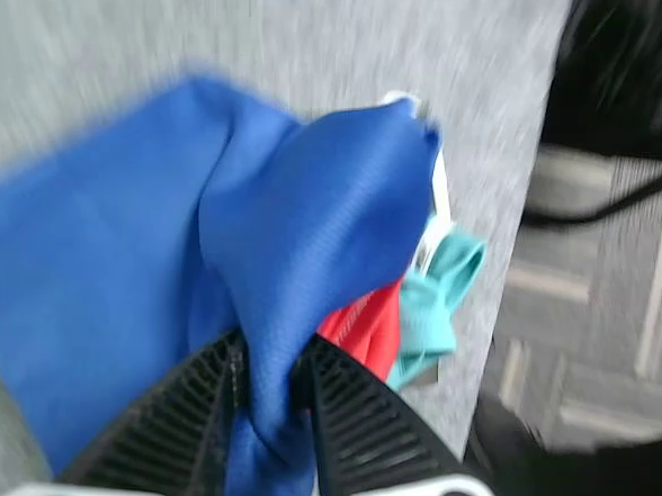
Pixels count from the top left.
The z-distance from the camera to the spot at pixel (437, 190) is 29.6 centimetres.
The z-distance from the camera to the blue shirt located at (113, 286) is 24.7 centimetres.
The z-distance from the camera to the grey felt table located at (337, 38) is 32.8 centimetres.
The z-distance from the camera to the spot at pixel (526, 367) is 114.7 centimetres.
The z-distance from the camera to the spot at pixel (655, 231) is 118.7 centimetres.
The z-distance from the camera to the spot at pixel (51, 57) is 33.1 centimetres.
The camera's distance to the spot at pixel (302, 115) comes out to 32.0 centimetres.
The z-distance from the camera to the spot at pixel (346, 38) is 32.8 centimetres.
